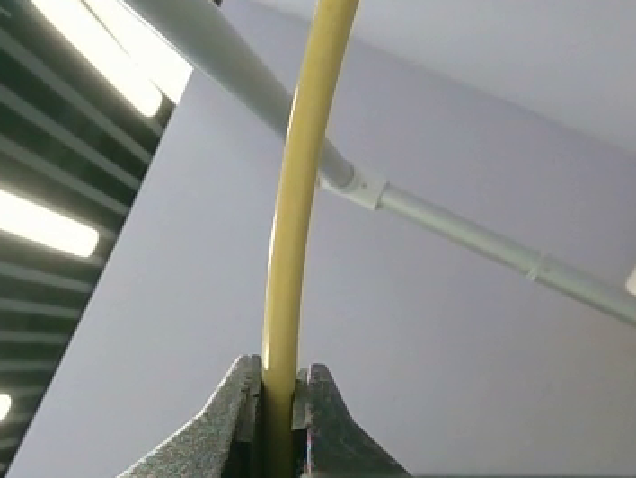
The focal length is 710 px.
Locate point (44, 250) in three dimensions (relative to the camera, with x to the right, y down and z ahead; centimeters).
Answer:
(-125.0, 5.5, 321.5)

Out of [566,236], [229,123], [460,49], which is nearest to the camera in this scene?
[460,49]

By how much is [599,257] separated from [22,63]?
2311 millimetres

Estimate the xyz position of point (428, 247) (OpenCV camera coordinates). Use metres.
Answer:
(0.146, 0.012, 0.937)

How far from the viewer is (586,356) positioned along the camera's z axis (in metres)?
0.89

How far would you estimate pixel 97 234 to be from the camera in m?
3.50

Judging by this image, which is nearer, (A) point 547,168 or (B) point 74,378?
(A) point 547,168

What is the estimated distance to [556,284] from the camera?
0.51 m

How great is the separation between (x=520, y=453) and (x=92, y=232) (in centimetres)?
292.6

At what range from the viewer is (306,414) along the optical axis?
0.362 feet

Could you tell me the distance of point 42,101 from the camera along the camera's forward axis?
2.76m

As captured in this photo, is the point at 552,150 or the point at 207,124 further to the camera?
the point at 207,124

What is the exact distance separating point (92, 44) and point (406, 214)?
262.4cm

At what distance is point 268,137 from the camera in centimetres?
98.9

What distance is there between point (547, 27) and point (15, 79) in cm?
233.1

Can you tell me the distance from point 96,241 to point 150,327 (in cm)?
267.8

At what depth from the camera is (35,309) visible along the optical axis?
10.893 ft

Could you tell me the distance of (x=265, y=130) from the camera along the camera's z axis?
0.99 metres

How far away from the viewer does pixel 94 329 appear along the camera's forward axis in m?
1.01

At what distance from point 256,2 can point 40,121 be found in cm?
206.3

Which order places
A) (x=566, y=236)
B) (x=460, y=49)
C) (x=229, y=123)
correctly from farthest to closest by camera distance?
(x=229, y=123)
(x=566, y=236)
(x=460, y=49)

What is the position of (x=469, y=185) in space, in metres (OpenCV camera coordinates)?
(0.199, -0.069, 0.936)
